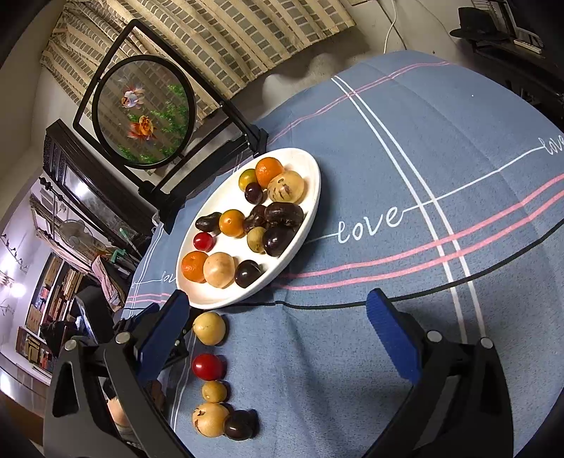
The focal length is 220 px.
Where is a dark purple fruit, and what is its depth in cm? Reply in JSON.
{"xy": [247, 272], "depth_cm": 21.0}
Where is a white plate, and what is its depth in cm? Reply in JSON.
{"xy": [228, 196], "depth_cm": 37.7}
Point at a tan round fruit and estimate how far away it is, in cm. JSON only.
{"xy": [208, 326], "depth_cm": 20.2}
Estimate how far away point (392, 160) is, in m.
0.198
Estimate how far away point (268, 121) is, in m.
0.524
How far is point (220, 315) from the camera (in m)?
0.241
